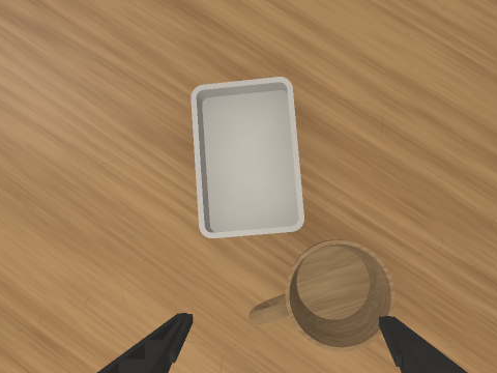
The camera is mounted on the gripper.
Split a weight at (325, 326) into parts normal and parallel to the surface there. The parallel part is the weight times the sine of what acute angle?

85°

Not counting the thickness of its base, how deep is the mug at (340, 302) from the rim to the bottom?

6.7 cm

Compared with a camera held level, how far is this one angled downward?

80°

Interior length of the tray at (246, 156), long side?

11.5 cm

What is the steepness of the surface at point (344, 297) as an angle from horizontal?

0°

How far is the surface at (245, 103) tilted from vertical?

90°

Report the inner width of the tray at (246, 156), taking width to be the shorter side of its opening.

7.4 cm

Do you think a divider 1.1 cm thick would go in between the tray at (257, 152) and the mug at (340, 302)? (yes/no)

yes

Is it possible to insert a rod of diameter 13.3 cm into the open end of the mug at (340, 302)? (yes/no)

no

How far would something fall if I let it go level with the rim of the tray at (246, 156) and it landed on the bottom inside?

2.0 cm

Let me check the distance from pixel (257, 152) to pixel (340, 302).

13.9 cm

